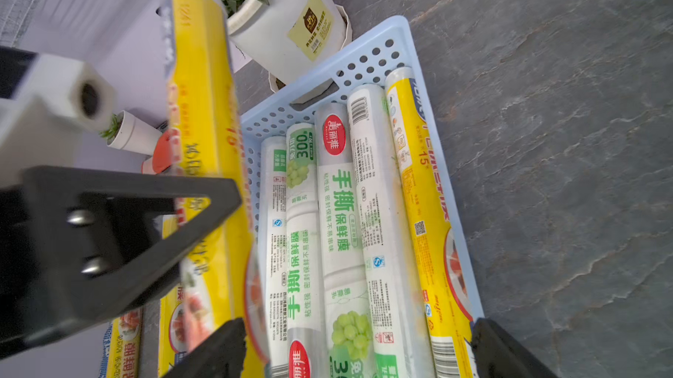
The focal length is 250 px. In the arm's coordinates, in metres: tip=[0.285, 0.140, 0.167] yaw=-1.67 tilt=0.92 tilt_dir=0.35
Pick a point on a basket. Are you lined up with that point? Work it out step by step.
Basket: at (383, 50)
Spot straight below the gripper: (433, 314)
Error right in the image ≈ -0.021 m
Error up in the image ≈ 0.231 m
Image right, in the arm's axes = (cos(yaw), sin(yaw)) = (cos(-1.67), sin(-1.67)) = (-0.099, -0.995)
Image up, in the arm's axes = (-sin(yaw), cos(yaw)) = (0.995, -0.099)
Move = error right × image right + error up × image up = -0.021 × (-0.099, -0.995) + 0.231 × (0.995, -0.099) = (0.232, -0.002) m
Target = tip + move = (0.285, 0.140) + (0.232, -0.002) = (0.517, 0.138) m
Length of the move = √(0.232² + (-0.002)²) = 0.232 m
Lined up (within 0.02 m)? 0.232 ≥ 0.02, so no
